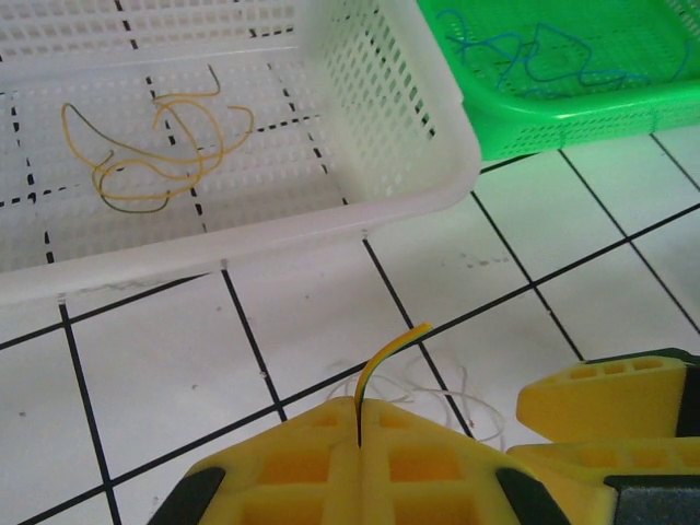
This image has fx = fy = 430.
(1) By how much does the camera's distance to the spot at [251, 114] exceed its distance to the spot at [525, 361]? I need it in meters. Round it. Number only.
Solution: 0.05
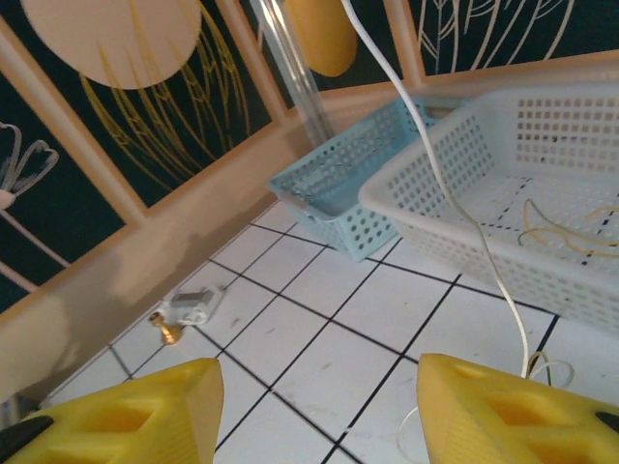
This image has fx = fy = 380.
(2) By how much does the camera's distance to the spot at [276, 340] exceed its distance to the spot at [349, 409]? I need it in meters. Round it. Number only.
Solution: 0.10
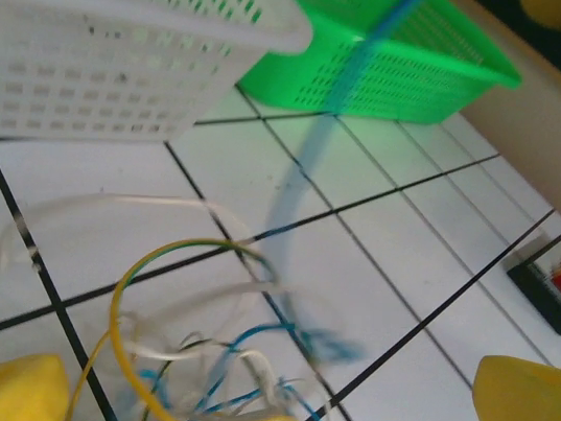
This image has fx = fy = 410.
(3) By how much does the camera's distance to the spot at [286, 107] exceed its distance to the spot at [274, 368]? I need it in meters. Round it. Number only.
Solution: 0.16
